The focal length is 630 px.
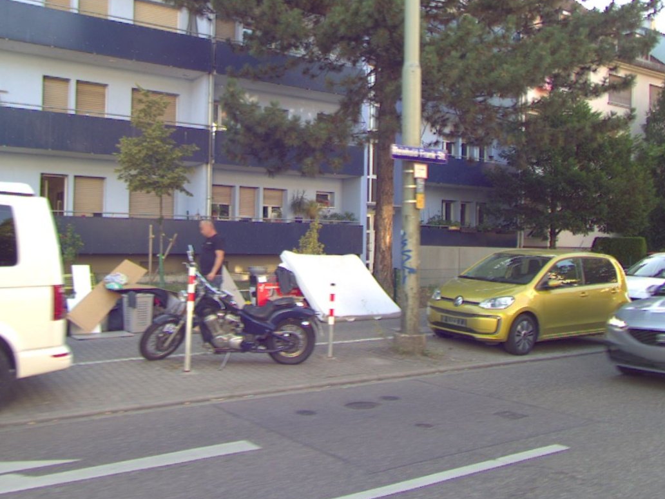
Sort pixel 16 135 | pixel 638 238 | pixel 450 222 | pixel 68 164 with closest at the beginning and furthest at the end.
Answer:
pixel 16 135, pixel 68 164, pixel 450 222, pixel 638 238

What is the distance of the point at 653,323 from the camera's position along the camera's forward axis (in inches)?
331

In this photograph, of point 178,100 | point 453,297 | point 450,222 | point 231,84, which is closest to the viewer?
point 453,297

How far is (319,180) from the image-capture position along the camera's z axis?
23.7 m

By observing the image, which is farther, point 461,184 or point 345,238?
point 461,184

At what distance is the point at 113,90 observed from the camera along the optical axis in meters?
18.6

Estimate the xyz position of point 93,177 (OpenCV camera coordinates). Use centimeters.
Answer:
(-731, -212, 1859)

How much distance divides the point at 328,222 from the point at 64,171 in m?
9.22

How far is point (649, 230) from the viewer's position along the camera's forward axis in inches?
1262

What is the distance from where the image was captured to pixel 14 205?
5.43m

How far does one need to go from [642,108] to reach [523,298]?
98.9 feet

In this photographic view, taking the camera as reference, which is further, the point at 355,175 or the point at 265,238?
the point at 355,175

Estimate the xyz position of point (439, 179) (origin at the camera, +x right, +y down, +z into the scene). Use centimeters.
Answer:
(434, -283, 2733)

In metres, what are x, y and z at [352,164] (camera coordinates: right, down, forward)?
(0.65, -2.98, 23.25)

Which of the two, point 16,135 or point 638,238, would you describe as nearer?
point 16,135

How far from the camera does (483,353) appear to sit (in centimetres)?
918

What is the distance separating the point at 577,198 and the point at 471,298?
686 inches

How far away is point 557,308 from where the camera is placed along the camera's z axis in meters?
10.3

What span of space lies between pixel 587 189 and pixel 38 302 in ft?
69.5

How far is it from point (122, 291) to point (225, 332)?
2993mm

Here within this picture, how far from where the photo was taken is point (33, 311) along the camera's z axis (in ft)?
18.0

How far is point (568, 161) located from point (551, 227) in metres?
3.32

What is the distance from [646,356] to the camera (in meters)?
9.07
